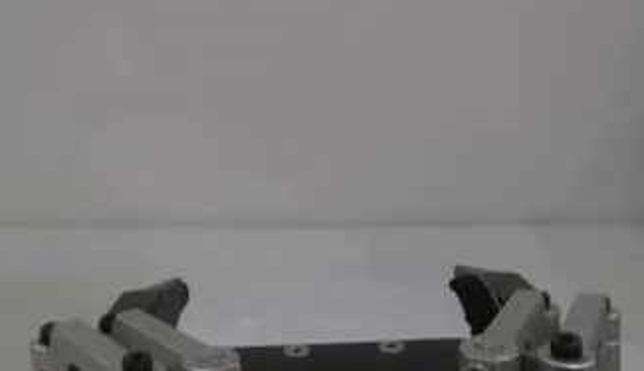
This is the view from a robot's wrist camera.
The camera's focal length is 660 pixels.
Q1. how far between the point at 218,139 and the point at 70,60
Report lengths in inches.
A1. Roughly 6.0 inches

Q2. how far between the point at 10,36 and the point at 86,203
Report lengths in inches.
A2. Roughly 6.6 inches

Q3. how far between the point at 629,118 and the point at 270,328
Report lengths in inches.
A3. Roughly 14.4 inches

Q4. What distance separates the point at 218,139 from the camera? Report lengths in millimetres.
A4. Roughly 591 millimetres

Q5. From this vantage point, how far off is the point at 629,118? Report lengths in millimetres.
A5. Roughly 574 millimetres

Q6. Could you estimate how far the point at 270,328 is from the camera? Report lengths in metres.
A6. Roughly 0.427 metres

